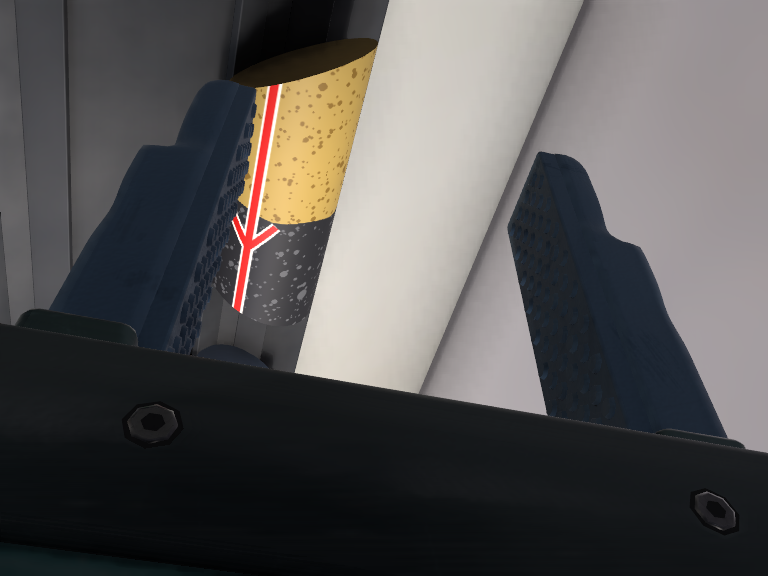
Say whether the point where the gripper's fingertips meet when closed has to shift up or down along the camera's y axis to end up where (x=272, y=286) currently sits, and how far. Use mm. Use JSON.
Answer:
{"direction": "down", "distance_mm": 26}

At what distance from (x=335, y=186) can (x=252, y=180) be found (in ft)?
0.091

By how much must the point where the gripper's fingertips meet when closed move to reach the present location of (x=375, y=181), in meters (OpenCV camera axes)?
(-0.005, -0.019, 0.156)

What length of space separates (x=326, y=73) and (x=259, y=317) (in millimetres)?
95

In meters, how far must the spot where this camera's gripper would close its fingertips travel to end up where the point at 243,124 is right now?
0.034

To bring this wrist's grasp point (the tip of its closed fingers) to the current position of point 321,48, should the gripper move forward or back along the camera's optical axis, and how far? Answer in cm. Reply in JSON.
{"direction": "forward", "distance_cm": 8.1}

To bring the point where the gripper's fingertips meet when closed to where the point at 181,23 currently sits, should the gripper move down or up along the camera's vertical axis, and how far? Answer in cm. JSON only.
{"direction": "up", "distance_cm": 5.4}

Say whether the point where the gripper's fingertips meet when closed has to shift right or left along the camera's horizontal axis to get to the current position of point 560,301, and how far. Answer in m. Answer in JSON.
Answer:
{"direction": "right", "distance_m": 0.028}

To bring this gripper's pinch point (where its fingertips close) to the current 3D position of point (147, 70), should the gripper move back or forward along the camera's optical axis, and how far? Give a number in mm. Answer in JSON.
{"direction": "forward", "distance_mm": 73}

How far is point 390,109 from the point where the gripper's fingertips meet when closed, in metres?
0.141

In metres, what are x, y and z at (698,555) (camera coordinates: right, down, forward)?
(0.027, 0.023, 0.062)

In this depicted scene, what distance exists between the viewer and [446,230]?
35.0 cm

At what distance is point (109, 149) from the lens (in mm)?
235

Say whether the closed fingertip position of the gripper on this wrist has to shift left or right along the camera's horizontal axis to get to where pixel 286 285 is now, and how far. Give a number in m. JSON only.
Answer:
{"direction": "left", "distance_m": 0.035}

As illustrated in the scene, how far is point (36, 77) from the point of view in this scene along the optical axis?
0.207 metres

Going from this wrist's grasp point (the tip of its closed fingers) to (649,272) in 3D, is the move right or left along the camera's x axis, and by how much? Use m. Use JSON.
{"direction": "right", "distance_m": 0.043}

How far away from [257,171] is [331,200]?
0.093 ft

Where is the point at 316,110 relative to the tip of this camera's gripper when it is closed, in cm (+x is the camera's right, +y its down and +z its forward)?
(-2.1, -2.5, 6.0)

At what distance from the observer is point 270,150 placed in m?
0.218

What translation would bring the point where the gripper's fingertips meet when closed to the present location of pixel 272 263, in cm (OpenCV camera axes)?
(-3.9, 1.8, 9.4)
